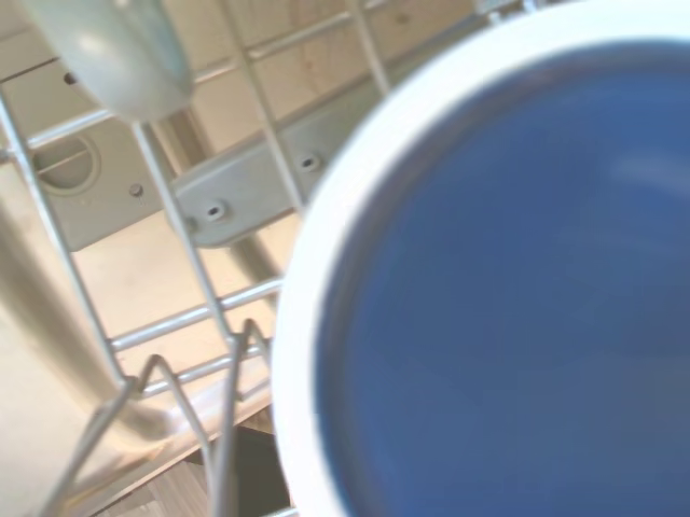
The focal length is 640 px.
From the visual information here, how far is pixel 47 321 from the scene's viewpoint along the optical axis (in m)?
0.393

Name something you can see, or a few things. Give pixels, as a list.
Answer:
- mug [519,302]

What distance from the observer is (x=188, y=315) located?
0.181m

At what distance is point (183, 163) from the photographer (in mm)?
415

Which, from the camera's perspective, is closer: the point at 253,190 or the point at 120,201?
the point at 253,190

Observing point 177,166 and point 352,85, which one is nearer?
point 352,85

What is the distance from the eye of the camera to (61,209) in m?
0.380

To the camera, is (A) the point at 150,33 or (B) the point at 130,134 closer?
(A) the point at 150,33

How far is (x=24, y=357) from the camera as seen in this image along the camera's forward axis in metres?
0.386

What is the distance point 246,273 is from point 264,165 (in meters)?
0.240

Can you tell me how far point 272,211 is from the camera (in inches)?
8.83

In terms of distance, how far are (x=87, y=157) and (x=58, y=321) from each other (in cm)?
10.2

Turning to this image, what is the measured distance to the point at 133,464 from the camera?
43.0 cm

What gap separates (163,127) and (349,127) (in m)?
0.224

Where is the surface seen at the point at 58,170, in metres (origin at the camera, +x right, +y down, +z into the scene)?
(-0.169, -0.052, 0.373)

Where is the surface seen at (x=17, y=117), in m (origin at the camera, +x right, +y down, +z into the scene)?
(-0.187, -0.080, 0.363)

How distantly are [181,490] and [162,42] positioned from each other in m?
0.929

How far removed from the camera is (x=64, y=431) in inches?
15.92
